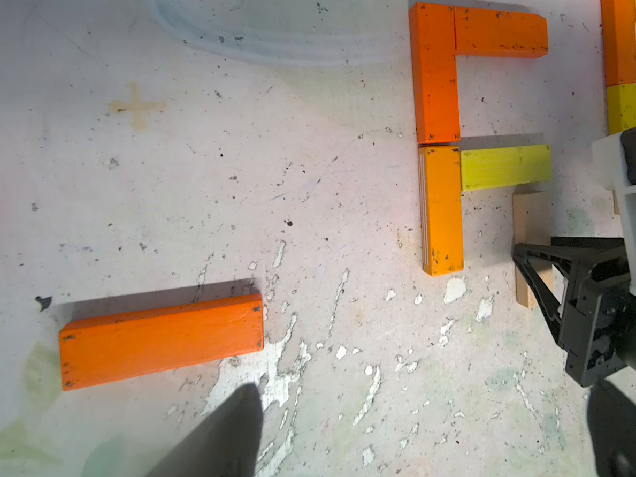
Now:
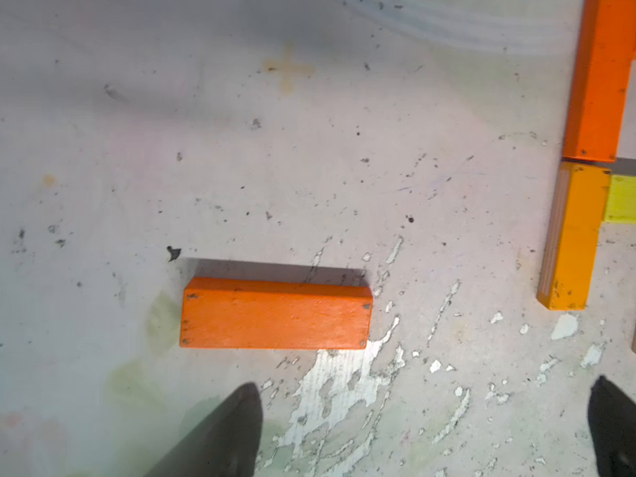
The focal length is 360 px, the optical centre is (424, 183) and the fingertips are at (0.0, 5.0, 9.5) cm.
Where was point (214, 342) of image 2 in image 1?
[101, 378]
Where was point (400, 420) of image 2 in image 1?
[317, 411]
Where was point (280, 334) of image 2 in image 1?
[173, 354]
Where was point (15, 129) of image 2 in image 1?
out of view
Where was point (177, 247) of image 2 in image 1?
[47, 296]
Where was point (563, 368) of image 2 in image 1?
[461, 327]
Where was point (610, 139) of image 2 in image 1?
[452, 122]
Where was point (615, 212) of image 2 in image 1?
[471, 181]
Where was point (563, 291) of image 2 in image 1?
[440, 257]
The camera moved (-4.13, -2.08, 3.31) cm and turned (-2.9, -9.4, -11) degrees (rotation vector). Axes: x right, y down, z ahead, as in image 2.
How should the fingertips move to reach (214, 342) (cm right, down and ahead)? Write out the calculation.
Match in image 1: (101, 378)
Lens distortion: small
Without the rotation = (101, 378) rotated by (2.9, 9.4, 11) degrees = (175, 283)
Shift in y = 283 - 342 = -59 px
Pixels from centre = 283 - 183 = 100 px
Depth = (focal length * move down - pixels from centre * move ahead) / shift = (360 * (-2.08) - 100 * 3.31) / (-59) = (-748.8 - 331) / (-59) = -1079.8 / (-59) = 18.3 cm
Right of the camera ~ -10.6 cm
Down from the camera ~ 7.5 cm
Offset = (right, down, depth) - fingertips = (-10.6, 7.5, 18.3) - (0.0, 5.0, 9.5) = (-10.6, 2.5, 8.8) cm
Between the fingers? no
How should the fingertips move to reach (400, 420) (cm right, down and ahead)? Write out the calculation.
Match in image 1: (317, 411)
Lens distortion: small
Without the rotation = (317, 411) rotated by (2.9, 9.4, 11) degrees = (344, 360)
Shift in y = 360 - 420 = -60 px
Pixels from centre = 360 - 183 = 177 px
Depth = (focal length * move down - pixels from centre * move ahead) / shift = (360 * (-2.08) - 177 * 3.31) / (-60) = (-748.8 - 585.87) / (-60) = -1334.67 / (-60) = 22.2 cm
Right of the camera ~ -1.5 cm
Down from the camera ~ 13.6 cm
Offset = (right, down, depth) - fingertips = (-1.5, 13.6, 22.2) - (0.0, 5.0, 9.5) = (-1.5, 8.6, 12.7) cm
Between the fingers? no
